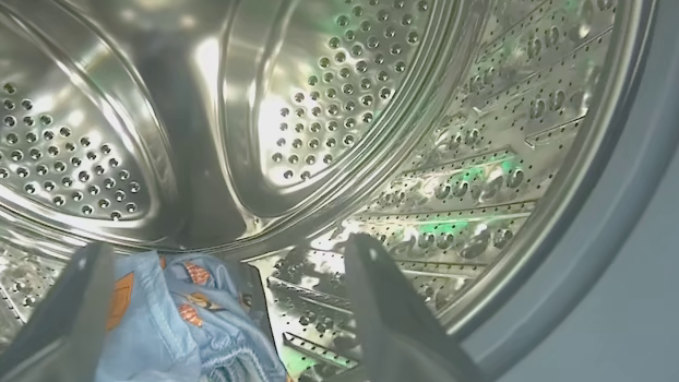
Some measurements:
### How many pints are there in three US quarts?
There are six pints in three US quarts.

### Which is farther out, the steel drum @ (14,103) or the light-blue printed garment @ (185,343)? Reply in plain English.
The steel drum is deeper.

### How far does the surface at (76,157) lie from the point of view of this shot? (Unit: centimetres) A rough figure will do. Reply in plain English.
Roughly 40 centimeters from the viewpoint.

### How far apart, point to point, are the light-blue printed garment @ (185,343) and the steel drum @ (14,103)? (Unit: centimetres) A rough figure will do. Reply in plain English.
24 centimeters

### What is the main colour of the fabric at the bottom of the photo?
The fabric is mainly light blue.

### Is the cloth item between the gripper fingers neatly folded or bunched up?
Bunched up

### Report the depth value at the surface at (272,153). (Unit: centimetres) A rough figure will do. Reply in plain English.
It's roughly 45 centimeters from the lens.

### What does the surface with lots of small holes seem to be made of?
Shiny metal

